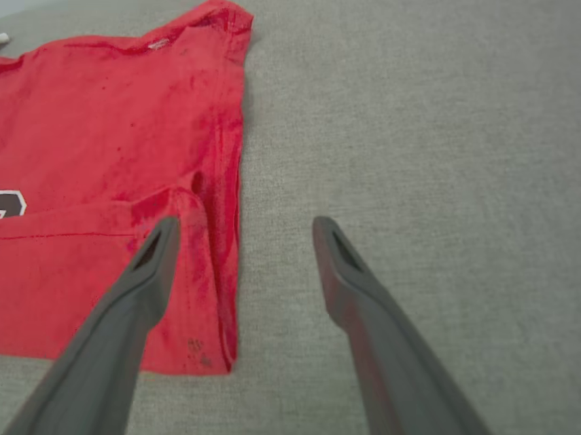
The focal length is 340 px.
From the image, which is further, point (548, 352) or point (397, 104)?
point (397, 104)

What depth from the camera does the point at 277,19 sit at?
9.74 inches

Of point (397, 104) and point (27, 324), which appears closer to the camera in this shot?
point (27, 324)

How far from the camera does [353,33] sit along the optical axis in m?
0.232

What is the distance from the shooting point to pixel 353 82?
211 mm

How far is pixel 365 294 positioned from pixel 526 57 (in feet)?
0.704

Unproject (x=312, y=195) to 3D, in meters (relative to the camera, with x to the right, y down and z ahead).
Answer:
(0.011, -0.012, 0.179)

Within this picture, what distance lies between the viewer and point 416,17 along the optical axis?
0.235 metres

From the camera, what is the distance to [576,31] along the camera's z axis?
22.2cm

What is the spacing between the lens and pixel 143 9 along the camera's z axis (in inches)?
11.16

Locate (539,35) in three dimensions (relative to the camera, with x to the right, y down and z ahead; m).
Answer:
(0.155, -0.114, 0.221)

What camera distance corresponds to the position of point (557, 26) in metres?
0.225

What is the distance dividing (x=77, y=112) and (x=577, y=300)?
11.97 inches

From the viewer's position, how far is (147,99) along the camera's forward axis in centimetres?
21.3

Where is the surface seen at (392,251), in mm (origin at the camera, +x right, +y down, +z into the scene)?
(47, 16, 167)

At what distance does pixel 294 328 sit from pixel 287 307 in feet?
0.033

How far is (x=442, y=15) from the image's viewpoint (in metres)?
0.235

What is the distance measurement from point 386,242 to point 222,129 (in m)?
0.109

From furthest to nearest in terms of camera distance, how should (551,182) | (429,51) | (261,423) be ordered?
(429,51) > (551,182) > (261,423)

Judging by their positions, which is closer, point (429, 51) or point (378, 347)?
point (378, 347)

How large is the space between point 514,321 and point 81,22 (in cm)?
40.1

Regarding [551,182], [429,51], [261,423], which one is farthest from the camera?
[429,51]

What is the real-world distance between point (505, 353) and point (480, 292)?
0.026m
